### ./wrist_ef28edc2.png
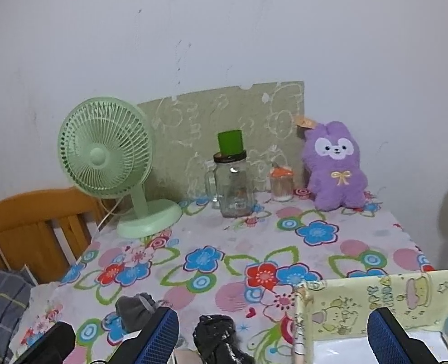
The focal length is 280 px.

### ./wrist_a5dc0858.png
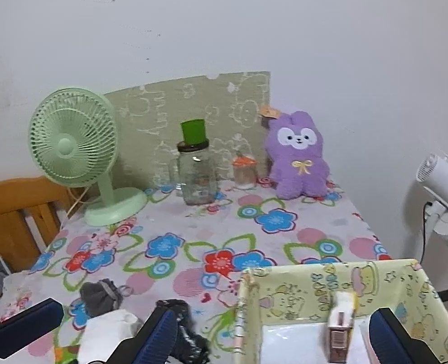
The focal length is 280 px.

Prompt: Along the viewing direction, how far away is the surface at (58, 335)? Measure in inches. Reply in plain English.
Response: The surface at (58, 335) lies at roughly 12.6 in from the camera.

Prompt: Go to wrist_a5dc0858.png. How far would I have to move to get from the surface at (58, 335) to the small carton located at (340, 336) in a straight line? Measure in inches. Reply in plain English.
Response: Between the surface at (58, 335) and the small carton located at (340, 336), the distance is 15.4 in.

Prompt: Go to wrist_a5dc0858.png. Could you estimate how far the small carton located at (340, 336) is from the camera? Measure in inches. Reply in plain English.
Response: The camera sees the small carton located at (340, 336) at a depth of 8.2 in.

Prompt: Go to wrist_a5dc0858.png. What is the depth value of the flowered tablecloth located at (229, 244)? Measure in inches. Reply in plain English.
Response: The distance from the camera to the flowered tablecloth located at (229, 244) is 19.0 in.

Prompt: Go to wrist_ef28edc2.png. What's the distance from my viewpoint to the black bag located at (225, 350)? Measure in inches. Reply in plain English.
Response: The black bag located at (225, 350) has a depth from the camera of 10.3 in.

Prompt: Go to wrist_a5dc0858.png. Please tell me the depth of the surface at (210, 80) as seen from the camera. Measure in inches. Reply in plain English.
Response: The photo places the surface at (210, 80) at a depth of 26.4 in.

